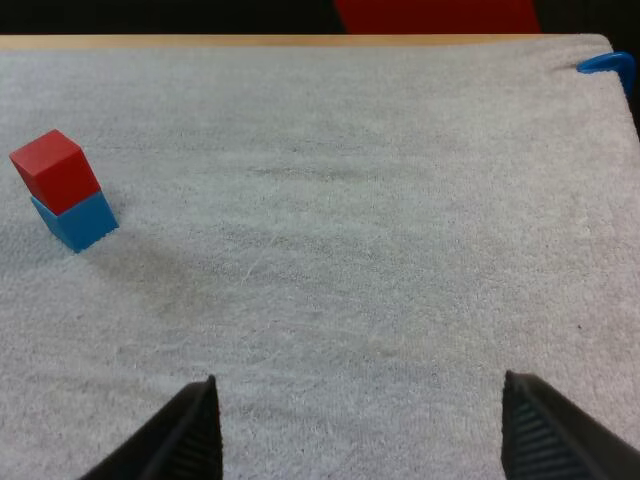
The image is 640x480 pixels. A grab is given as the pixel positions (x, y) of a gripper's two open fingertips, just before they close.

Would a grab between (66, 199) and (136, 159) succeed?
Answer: No

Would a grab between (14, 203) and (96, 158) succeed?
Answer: Yes

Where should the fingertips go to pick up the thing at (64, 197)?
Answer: [[18, 211], [93, 154]]

